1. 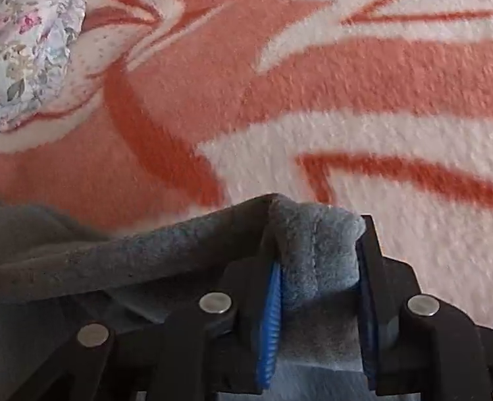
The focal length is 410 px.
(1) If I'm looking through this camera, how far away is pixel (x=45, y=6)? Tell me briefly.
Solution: Close to 53.8 cm.
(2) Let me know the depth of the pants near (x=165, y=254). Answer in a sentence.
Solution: It's about 13.6 cm away.
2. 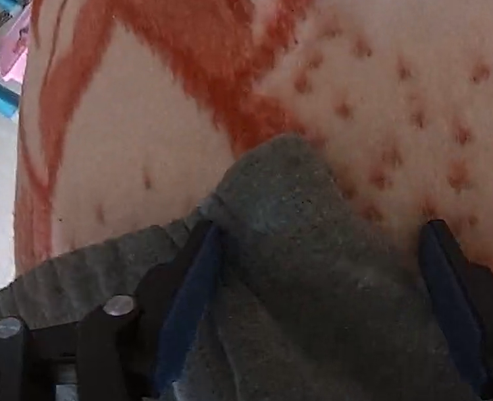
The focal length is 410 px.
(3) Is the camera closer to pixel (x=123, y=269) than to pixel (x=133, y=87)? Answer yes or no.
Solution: Yes
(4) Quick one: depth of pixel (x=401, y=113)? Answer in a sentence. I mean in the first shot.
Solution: It's roughly 23.6 cm from the lens.
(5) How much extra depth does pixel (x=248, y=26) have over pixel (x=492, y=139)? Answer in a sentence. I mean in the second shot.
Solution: Pixel (x=248, y=26) is 4.8 cm farther back.
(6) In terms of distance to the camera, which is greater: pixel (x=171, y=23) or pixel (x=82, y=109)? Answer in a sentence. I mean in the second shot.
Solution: Pixel (x=82, y=109) is the more distant one.
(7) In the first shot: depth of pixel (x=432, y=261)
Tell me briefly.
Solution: Estimated at 17.9 cm.
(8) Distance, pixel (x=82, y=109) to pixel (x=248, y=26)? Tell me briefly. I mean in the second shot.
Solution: roughly 11.1 cm
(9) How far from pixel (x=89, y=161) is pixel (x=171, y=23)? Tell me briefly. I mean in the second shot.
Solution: Roughly 8.1 cm.
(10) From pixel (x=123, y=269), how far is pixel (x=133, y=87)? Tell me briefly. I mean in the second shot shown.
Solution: About 8.8 cm, straight-line.
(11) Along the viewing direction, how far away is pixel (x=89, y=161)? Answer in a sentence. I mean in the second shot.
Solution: The depth is 19.9 cm.
